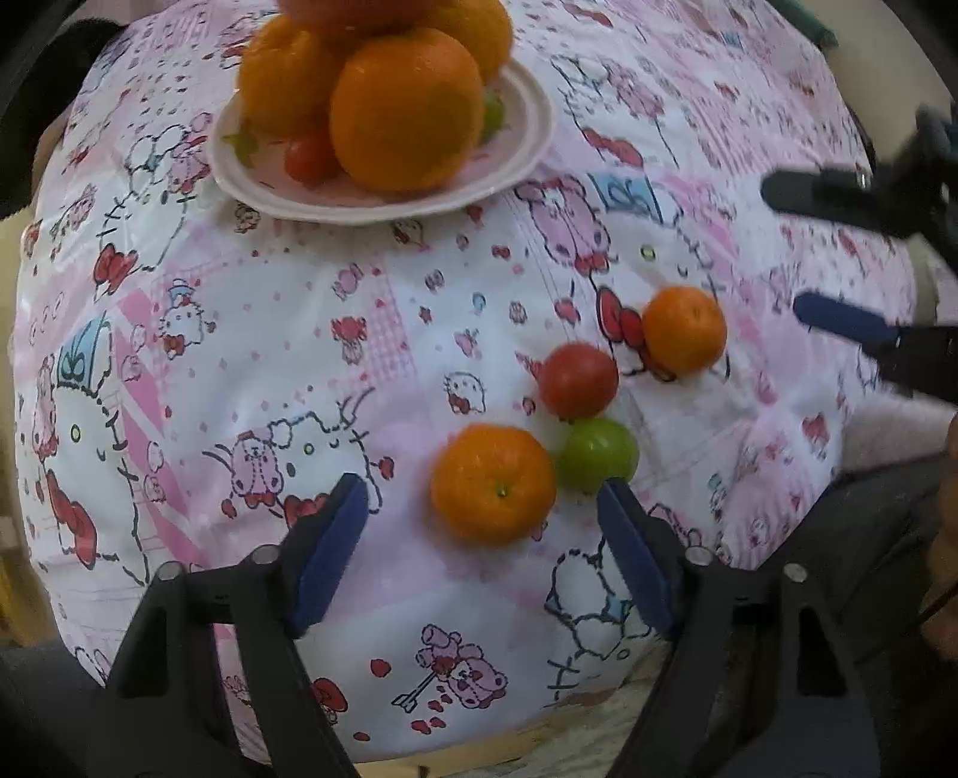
[request] If I add a logo on one half, which half makes it overlap the small red tomato at pixel <309, 159>, right or left? Return JSON.
[reply] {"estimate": "left"}
[request] If a waterline drawn on the image rose steadily from its bottom edge, which of the small red tomato at pixel <309, 159> or the green fruit at pixel <599, 455> would it reach first? Return JSON.
[reply] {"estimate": "the green fruit"}
[request] If this photo were flipped top-to-bottom, would the green fruit at pixel <599, 455> be to the right or left of the small red tomato at pixel <309, 159>? Return JSON.
[reply] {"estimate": "right"}
[request] If detections are sorted by top-left-origin y in ascending order, which comes first, the small red tomato at pixel <309, 159> or the small mandarin at pixel <493, 483>? Return JSON.
[reply] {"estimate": "the small red tomato"}
